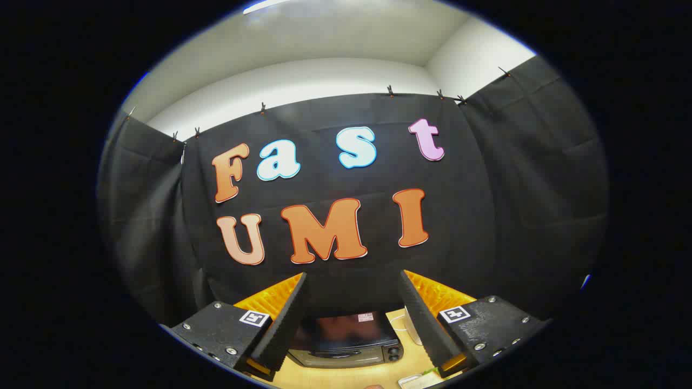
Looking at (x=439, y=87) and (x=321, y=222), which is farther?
(x=439, y=87)

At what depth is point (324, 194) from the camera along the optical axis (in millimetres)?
752

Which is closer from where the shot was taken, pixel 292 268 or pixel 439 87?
pixel 292 268

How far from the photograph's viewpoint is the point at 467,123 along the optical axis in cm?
87.6

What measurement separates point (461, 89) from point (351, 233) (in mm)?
1497

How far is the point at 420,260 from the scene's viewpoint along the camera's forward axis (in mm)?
734

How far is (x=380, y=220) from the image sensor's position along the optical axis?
0.748 m

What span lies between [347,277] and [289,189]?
51.0cm

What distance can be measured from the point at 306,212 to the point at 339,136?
0.438m

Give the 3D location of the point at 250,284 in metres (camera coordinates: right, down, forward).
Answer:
(-0.502, 0.475, 0.687)

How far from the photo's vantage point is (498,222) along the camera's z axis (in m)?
0.742

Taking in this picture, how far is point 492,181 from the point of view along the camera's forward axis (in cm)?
77.6

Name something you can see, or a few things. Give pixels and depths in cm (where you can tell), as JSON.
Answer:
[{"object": "black cloth booth wall", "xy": [486, 216], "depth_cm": 77.7}, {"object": "light wooden table", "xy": [335, 375]}]

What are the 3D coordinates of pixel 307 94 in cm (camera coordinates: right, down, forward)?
(-28.9, -82.2, 95.0)

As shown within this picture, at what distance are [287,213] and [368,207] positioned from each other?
0.352m

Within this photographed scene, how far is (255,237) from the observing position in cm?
70.6

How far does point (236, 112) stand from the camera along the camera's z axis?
893 mm
